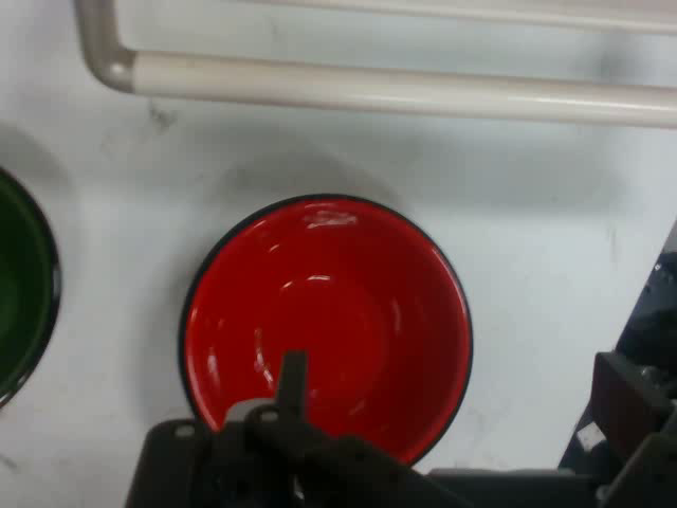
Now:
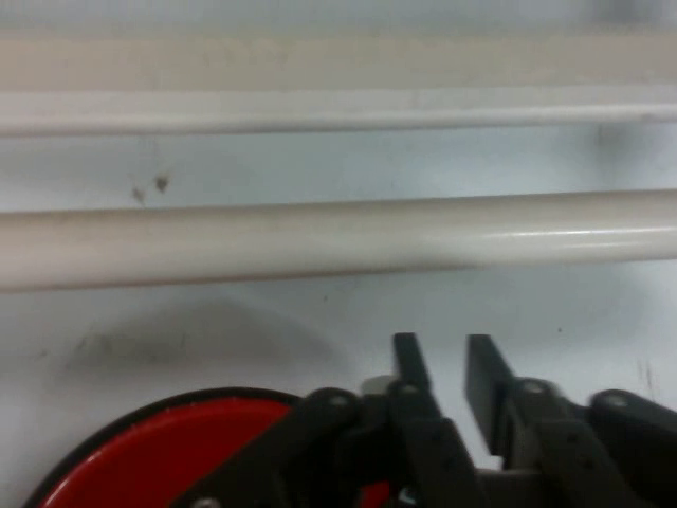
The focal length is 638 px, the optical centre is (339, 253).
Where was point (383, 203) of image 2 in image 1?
[455, 74]
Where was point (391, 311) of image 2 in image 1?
[437, 174]
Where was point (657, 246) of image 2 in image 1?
[618, 116]
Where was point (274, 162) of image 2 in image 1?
[364, 61]
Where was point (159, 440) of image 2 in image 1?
[292, 223]
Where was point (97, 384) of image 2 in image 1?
[237, 200]
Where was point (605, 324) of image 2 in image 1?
[587, 198]
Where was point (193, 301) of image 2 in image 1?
[302, 152]
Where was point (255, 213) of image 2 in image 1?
[379, 71]
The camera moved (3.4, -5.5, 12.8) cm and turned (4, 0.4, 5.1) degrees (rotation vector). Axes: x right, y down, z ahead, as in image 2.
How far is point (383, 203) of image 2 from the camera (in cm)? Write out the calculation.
Same point in image 1: (455, 74)
Lens distortion: small
Without the rotation = (455, 74) rotated by (-4, -0.4, -5.1) degrees = (434, 112)
Disparity in y = 112 − 203 = -91 px
Pixels from centre = 112 − 253 = -141 px
Depth = (focal length × move down − pixels from centre × move ahead) / disparity = (638 × (-5.5) − (-141) × 12.8) / (-91) = (-3509 − (-1804.8)) / (-91) = -1704.2 / (-91) = 18.7 cm
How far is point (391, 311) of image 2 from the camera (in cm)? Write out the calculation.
Same point in image 1: (437, 174)
Lens distortion: small
Without the rotation = (437, 174) rotated by (-4, -0.4, -5.1) degrees = (426, 211)
Disparity in y = 211 − 311 = -100 px
Pixels from centre = 211 − 253 = -42 px
Depth = (focal length × move down − pixels from centre × move ahead) / disparity = (638 × (-5.5) − (-42) × 12.8) / (-100) = (-3509 − (-537.6)) / (-100) = -2971.4 / (-100) = 29.7 cm
